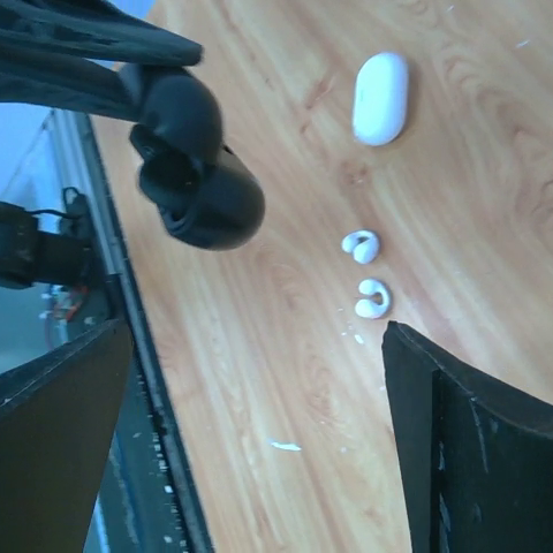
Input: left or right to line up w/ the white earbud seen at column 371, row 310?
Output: From what I can see, right.
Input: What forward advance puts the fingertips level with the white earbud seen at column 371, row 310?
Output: Approx. 118 millimetres.
